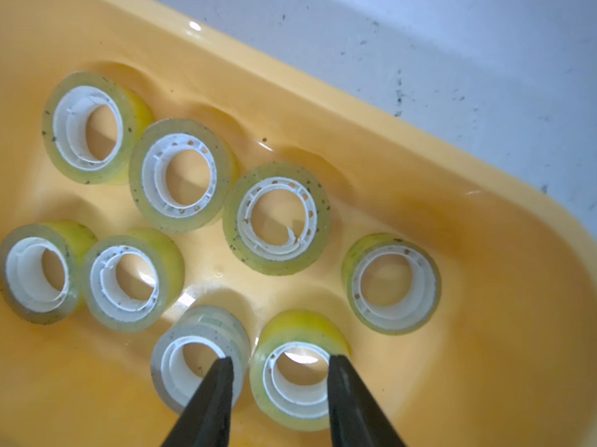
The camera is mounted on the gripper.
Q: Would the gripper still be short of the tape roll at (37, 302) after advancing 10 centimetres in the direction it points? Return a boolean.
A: False
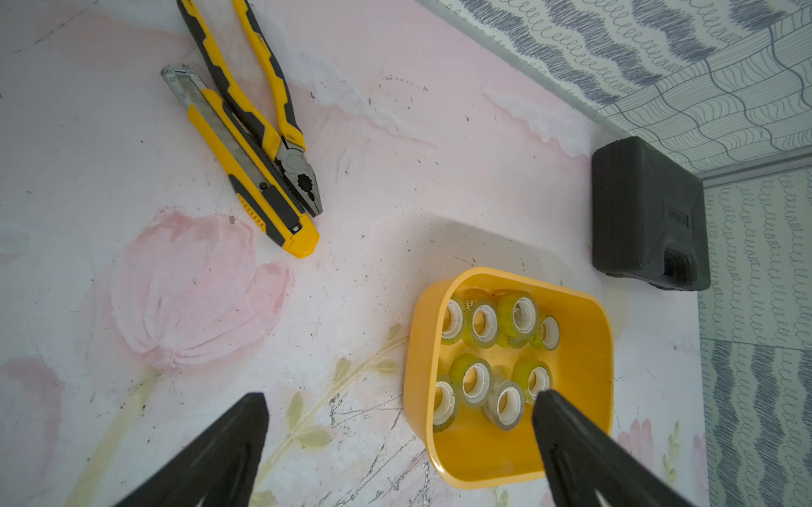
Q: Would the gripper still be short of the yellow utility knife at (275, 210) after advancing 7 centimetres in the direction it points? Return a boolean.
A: True
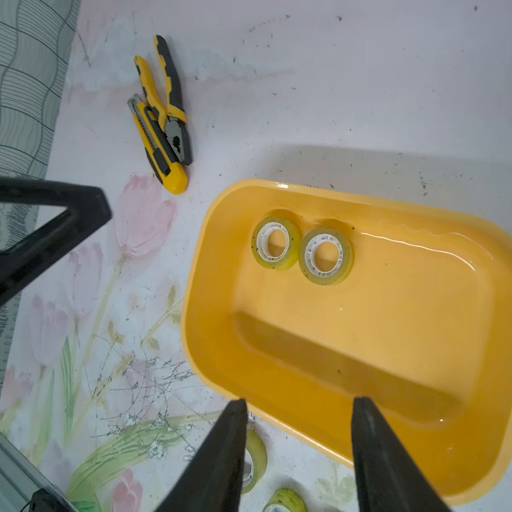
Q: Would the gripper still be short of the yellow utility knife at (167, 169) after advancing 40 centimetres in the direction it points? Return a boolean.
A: False
